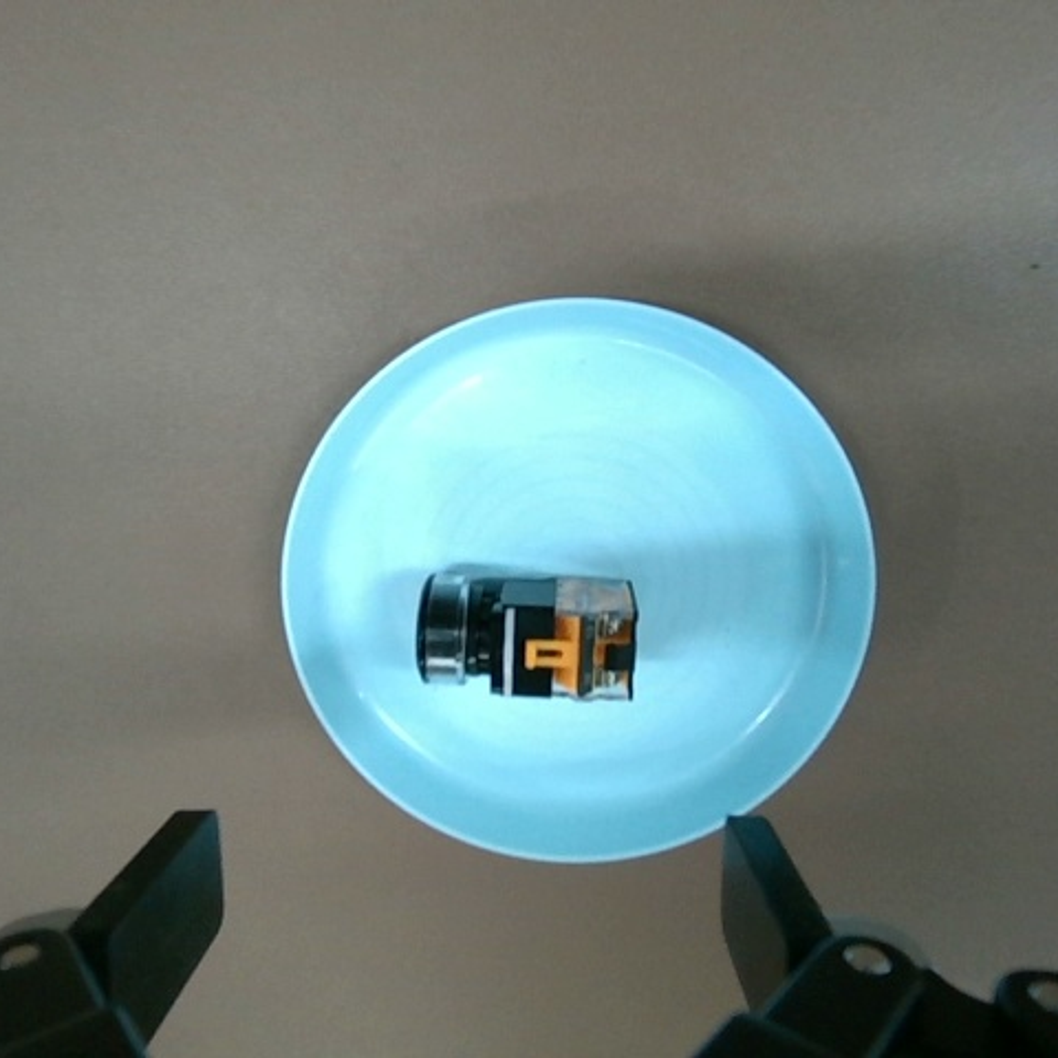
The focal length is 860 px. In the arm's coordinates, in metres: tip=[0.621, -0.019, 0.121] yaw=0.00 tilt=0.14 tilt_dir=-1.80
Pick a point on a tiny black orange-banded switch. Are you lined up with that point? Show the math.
Tiny black orange-banded switch: at (534, 638)
Spot straight below the gripper: (499, 679)
Offset right in the picture: about 0.010 m
Offset up in the picture: about 0.012 m
Picture right, in the arm's axes = (cos(yaw), sin(yaw)) = (cos(0.00), sin(0.00)) = (1.000, 0.000)
Picture up, in the arm's axes = (-sin(yaw), cos(yaw)) = (0.000, 1.000)
Move = offset right * picture right + offset up * picture up = 0.010 * (1.000, 0.000) + 0.012 * (0.000, 1.000) = (0.010, 0.012) m
Target = tip + move = (0.621, -0.019) + (0.010, 0.012) = (0.631, -0.007) m
Distance to move = sqrt(0.010^2 + 0.012^2) = 0.016 m
Lined up (within 0.02 m)? 0.016 < 0.02, so yes
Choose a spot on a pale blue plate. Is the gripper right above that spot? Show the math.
Pale blue plate: at (785, 461)
Spot straight below the gripper: (499, 679)
Offset right in the picture: about 0.088 m
Offset up in the picture: about 0.061 m
Picture right, in the arm's axes = (cos(yaw), sin(yaw)) = (cos(0.00), sin(0.00)) = (1.000, 0.000)
Picture up, in the arm's axes = (-sin(yaw), cos(yaw)) = (0.000, 1.000)
Move = offset right * picture right + offset up * picture up = 0.088 * (1.000, 0.000) + 0.061 * (0.000, 1.000) = (0.088, 0.061) m
Target = tip + move = (0.621, -0.019) + (0.088, 0.061) = (0.709, 0.042) m
Distance to move = sqrt(0.088^2 + 0.061^2) = 0.107 m
Lined up (within 0.02 m)? 0.107 >= 0.02, so no
